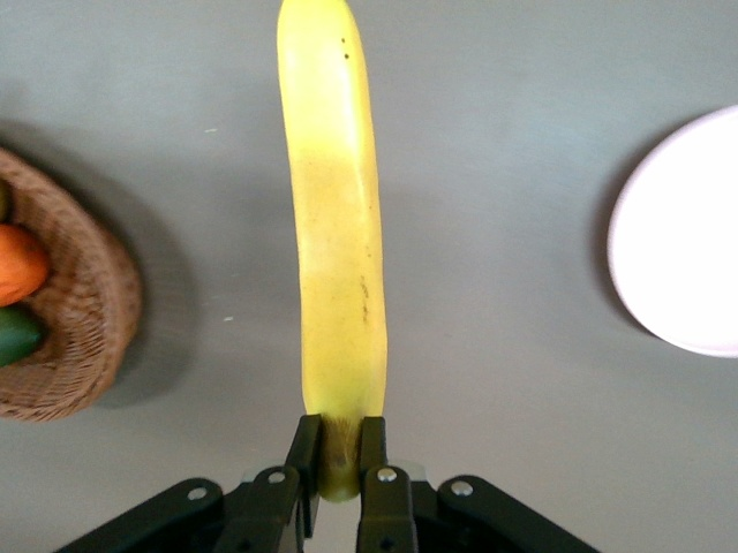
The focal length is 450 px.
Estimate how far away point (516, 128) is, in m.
0.371
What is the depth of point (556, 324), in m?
0.406
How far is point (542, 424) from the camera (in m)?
0.430
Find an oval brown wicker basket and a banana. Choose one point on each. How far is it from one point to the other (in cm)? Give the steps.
Oval brown wicker basket: at (88, 302), depth ≈ 44.1 cm
Banana: at (324, 85), depth ≈ 13.3 cm
Offset in the image plane ≈ 28.1 cm
Depth offset = 44.1 - 13.3 = 30.8 cm
Distance = sqrt(offset in the image plane^2 + depth offset^2) = sqrt(28.1^2 + 30.8^2) = 41.7 cm
